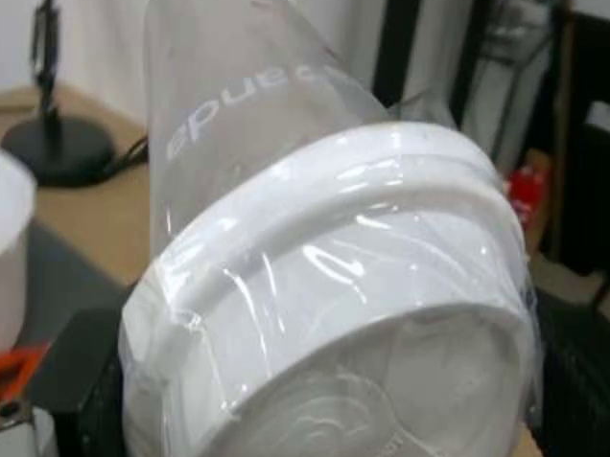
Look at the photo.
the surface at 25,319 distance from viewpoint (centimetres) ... 41.3
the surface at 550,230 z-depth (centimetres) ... 238.0
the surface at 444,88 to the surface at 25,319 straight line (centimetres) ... 94.8
